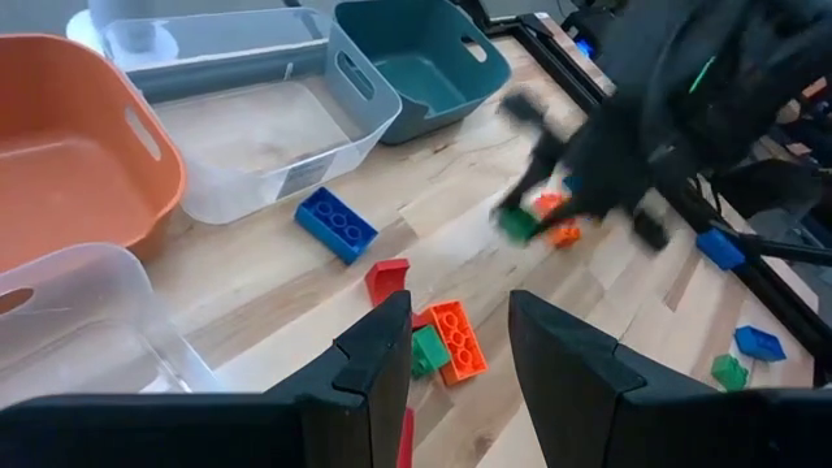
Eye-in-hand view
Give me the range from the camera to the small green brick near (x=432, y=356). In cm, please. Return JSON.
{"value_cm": 32.8}
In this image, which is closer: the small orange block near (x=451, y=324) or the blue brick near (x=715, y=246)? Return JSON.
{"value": "small orange block"}
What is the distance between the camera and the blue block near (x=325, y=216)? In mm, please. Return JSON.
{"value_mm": 363}
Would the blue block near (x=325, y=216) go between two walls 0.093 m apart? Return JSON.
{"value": true}
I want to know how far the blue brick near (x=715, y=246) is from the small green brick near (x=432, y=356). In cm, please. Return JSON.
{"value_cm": 57.3}
